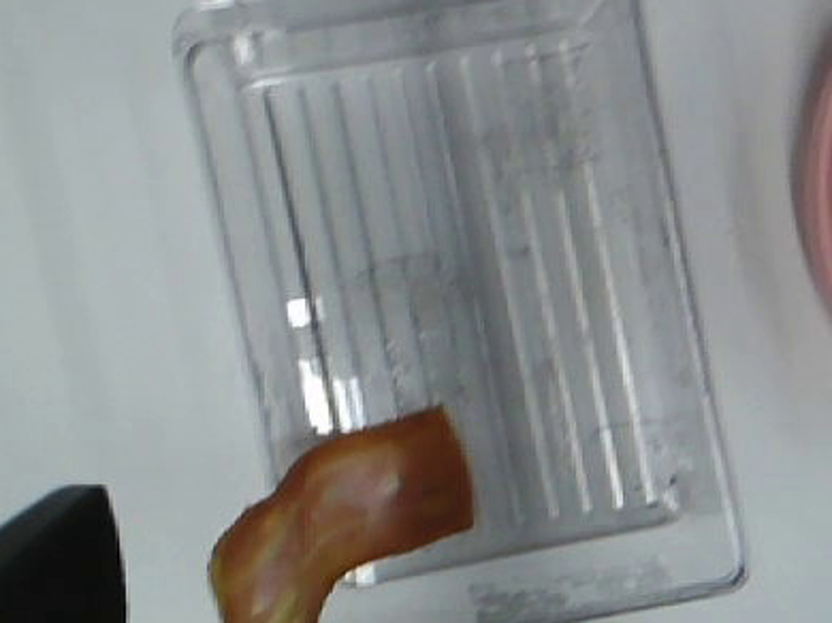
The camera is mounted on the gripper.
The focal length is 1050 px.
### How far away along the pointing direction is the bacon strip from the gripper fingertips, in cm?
Looks like 18.4 centimetres.

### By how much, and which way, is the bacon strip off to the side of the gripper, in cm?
Something like 4.3 centimetres left.

